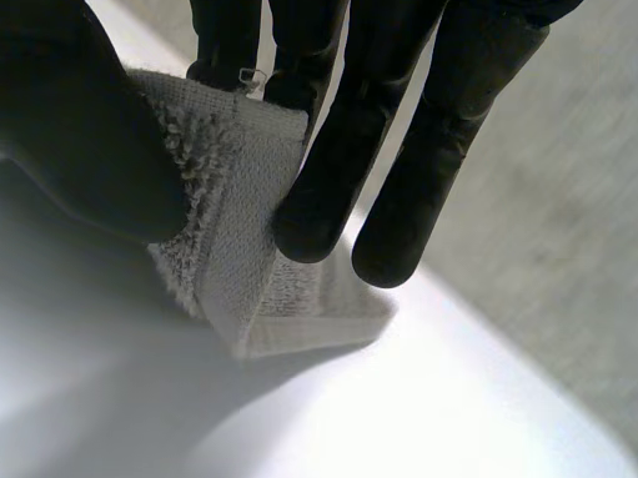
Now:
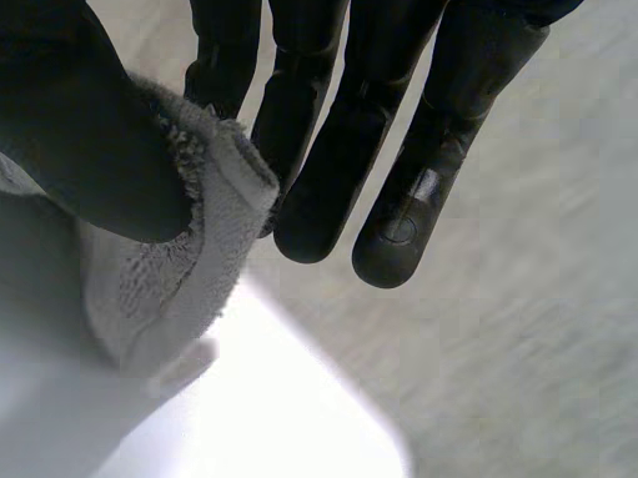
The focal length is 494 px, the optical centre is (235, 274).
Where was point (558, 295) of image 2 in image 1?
out of view
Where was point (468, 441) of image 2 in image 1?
out of view
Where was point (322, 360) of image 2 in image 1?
[520, 358]
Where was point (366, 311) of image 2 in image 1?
[572, 303]
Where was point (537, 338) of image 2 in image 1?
out of view
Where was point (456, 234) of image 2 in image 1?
out of view
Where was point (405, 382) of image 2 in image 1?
[627, 382]
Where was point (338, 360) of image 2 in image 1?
[540, 358]
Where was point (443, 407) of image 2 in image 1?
out of view
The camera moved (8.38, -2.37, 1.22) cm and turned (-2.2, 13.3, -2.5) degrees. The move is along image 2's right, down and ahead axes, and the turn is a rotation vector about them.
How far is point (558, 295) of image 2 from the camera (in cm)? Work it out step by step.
Match in image 1: out of view, so can't triangulate
Estimated depth ≈ 57.2 cm
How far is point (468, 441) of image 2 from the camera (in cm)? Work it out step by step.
Match in image 1: out of view, so can't triangulate
Estimated depth ≈ 64.4 cm
